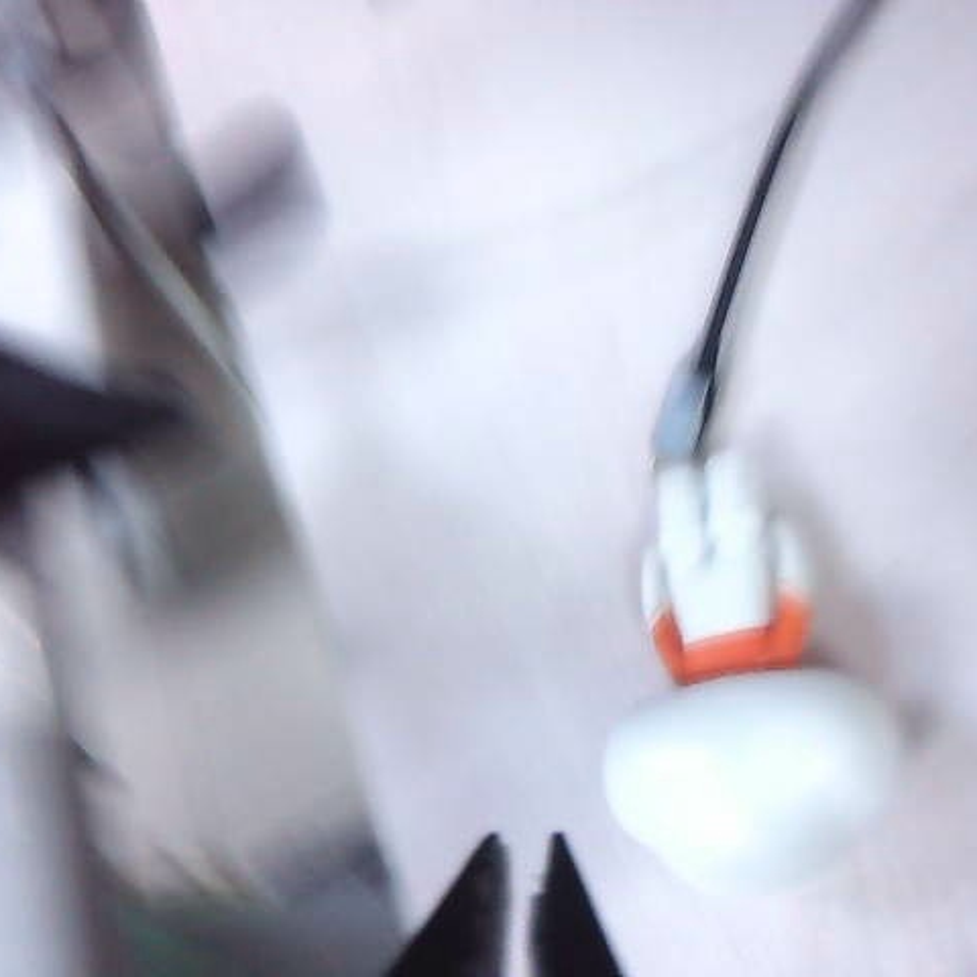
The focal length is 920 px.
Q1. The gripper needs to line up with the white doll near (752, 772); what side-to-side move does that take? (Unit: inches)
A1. Lining my fingers up with the white doll near (752, 772) takes a sideways move of 1.3 inches right.

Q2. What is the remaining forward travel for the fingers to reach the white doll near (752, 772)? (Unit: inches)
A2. Counting only the direction the gripper points, the white doll near (752, 772) is ahead of the jaw tips by 2.3 inches.

